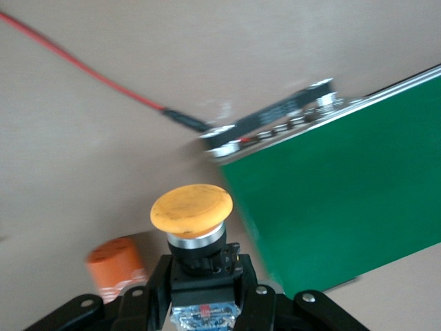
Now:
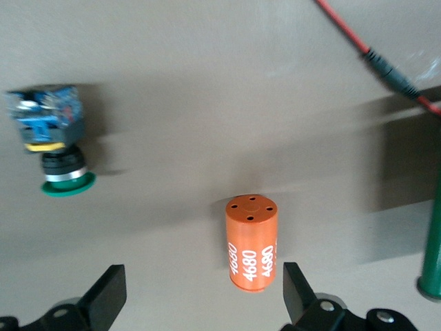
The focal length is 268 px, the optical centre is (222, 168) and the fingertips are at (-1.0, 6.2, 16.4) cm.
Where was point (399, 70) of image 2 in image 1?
[199, 116]
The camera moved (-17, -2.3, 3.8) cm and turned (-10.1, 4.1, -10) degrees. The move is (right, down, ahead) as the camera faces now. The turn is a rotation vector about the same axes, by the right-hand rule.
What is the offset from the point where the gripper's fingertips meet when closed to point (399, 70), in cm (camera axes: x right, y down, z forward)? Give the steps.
Match in image 1: (199, 116)
Lens distortion: small
Corrected for the turn = (199, 116) rotated by (10.1, -4.1, 10) degrees = (192, 59)
Parallax in x = 192 - 399 = -207 px
Pixels from centre = 192 - 222 = -30 px
Depth = (focal length · move right - pixels from centre · move ahead) / parallax = (268 · (-17) - (-30) · 3.8) / (-207) = (-4556 - (-114)) / (-207) = -4442 / (-207) = 21.5 cm
Right of the camera ≈ 14.4 cm
Down from the camera ≈ -7.9 cm
From the fingertips = (right, down, depth) - fingertips = (14.4, -7.9, 21.5) - (-1.0, 6.2, 16.4) = (15.4, -14.1, 5.1) cm
Would closing now pinch that exact spot? no
